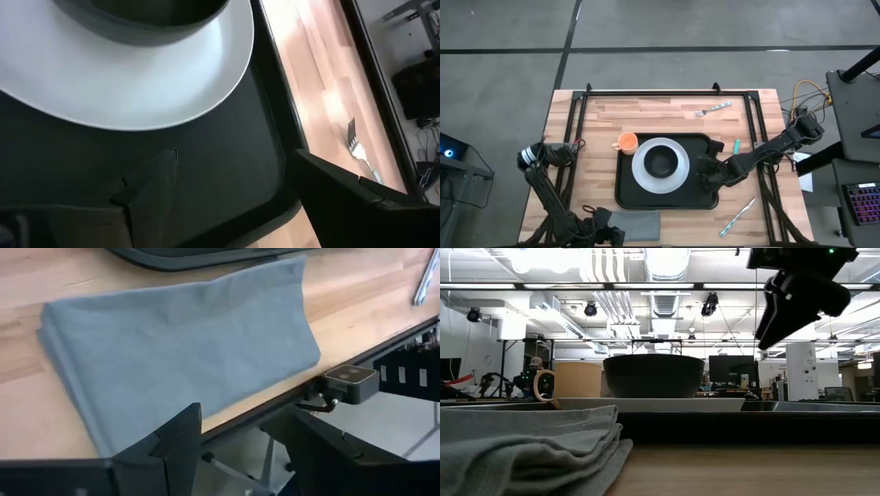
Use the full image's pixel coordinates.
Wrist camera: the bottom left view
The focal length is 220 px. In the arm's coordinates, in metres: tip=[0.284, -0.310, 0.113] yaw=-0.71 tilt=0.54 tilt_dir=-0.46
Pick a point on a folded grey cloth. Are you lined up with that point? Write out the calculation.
Folded grey cloth: at (178, 351)
Where the gripper would land: (170, 371)
Gap right in the image ≈ 0.009 m
Gap up in the image ≈ 0.018 m
Image right, in the arm's axes = (cos(yaw), sin(yaw)) = (cos(-0.71), sin(-0.71)) = (0.758, -0.652)
Image up, in the arm's axes = (-sin(yaw), cos(yaw)) = (0.652, 0.758)
Move = gap right × image right + gap up × image up = 0.009 × (0.758, -0.652) + 0.018 × (0.652, 0.758) = (0.019, 0.008) m
New position = tip + move = (0.284, -0.310) + (0.019, 0.008) = (0.303, -0.302) m
Distance to move = √(0.019² + 0.008²) = 0.021 m
Lined up (within 0.02 m)? 0.021 ≥ 0.02, so no
